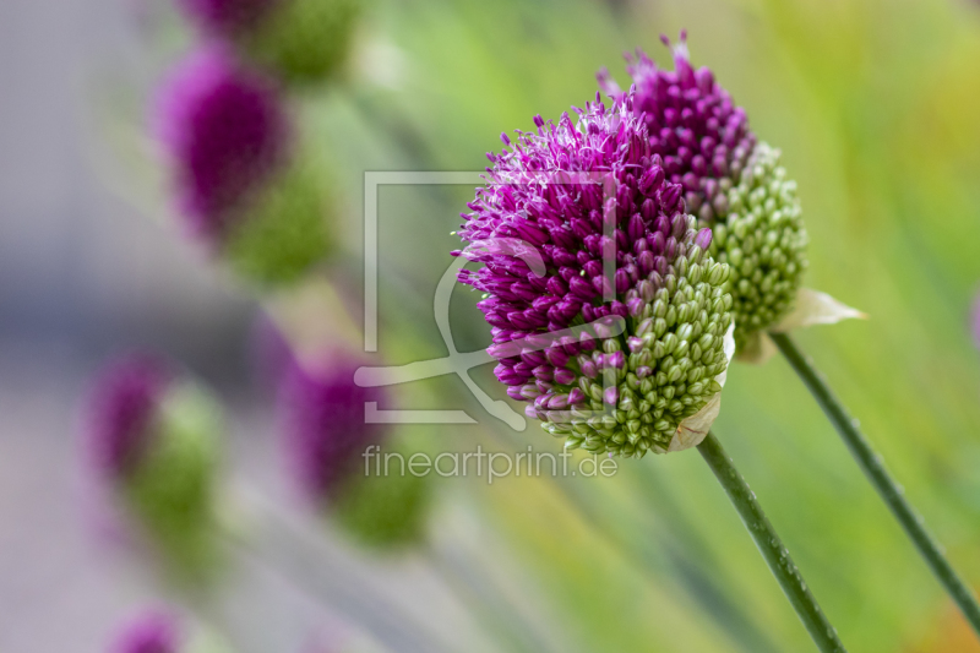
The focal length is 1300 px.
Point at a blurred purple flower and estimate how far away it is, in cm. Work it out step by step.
Location: (218, 137)
Opposite edges: (218, 240), (221, 47)
Span in pixels = sqrt((221 - 218)^2 + (240 - 47)^2) = 193 px
Physical span ≈ 2.3 cm
Distance = focal length * physical span / span in pixels = 1300 * 2.3 / 193 = 15.5 cm
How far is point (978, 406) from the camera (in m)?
0.14
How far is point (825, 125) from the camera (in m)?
0.14
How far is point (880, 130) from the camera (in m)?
0.14
